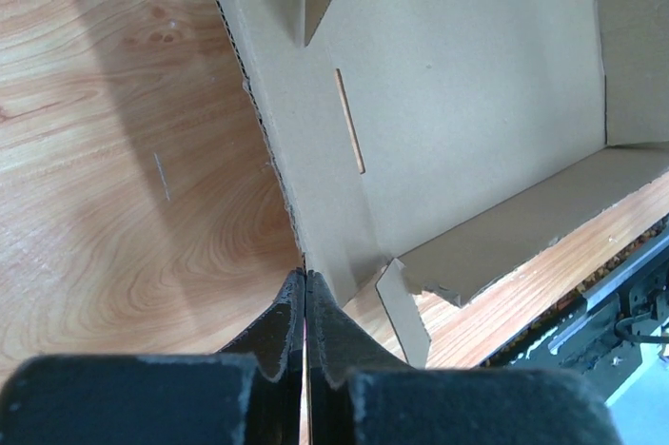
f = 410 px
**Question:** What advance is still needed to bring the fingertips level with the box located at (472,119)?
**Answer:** Something like 5.9 in.

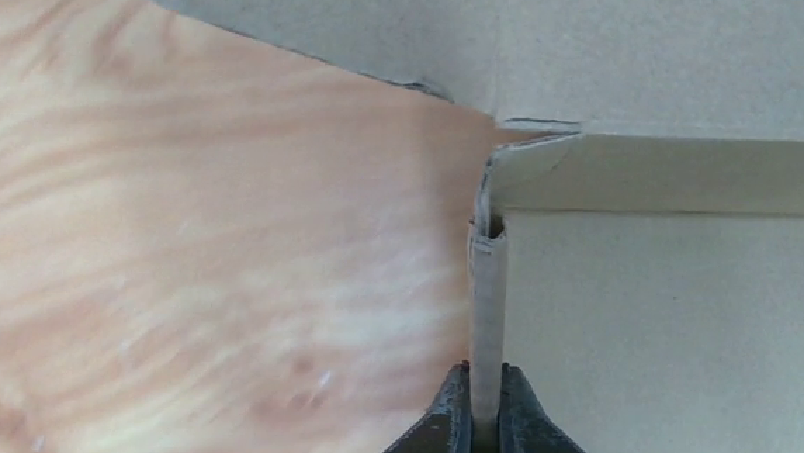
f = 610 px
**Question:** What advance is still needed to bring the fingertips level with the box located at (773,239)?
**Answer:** Something like 1.4 in.

